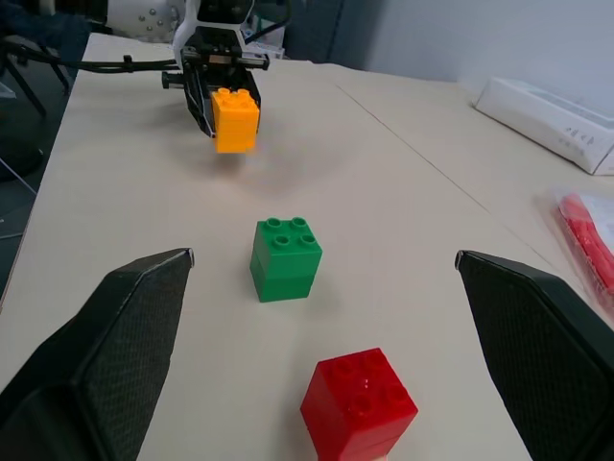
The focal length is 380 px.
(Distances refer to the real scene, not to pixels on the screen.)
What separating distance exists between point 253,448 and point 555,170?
587 millimetres

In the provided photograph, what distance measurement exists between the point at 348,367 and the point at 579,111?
0.74 metres

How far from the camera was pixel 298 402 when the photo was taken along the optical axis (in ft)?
0.59

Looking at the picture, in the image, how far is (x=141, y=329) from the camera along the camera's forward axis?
0.07 metres

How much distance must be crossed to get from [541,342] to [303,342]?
0.15 m

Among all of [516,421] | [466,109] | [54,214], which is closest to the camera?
[516,421]

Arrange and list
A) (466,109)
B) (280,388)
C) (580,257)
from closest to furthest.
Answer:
(280,388), (580,257), (466,109)

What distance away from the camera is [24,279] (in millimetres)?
200

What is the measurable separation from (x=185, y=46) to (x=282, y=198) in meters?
0.15

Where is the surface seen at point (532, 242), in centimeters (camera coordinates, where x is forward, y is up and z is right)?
(35.2, -1.1, 21.5)

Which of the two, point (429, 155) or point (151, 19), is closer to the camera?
point (151, 19)

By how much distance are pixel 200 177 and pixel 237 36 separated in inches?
5.06

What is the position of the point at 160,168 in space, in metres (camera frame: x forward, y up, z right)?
(0.315, 0.051, -0.118)

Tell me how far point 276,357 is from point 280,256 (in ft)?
0.17

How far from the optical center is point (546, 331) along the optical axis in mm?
66

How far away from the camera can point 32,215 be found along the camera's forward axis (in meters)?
0.24

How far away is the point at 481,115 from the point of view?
0.73 metres

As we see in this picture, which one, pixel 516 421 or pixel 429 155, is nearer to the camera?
pixel 516 421

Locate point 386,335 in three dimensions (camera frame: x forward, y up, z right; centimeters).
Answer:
(22.3, -6.2, 4.9)

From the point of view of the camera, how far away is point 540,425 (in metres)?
0.07

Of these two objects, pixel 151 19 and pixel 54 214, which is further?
pixel 151 19

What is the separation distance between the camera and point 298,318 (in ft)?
0.73

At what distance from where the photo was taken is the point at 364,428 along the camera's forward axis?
13.7cm
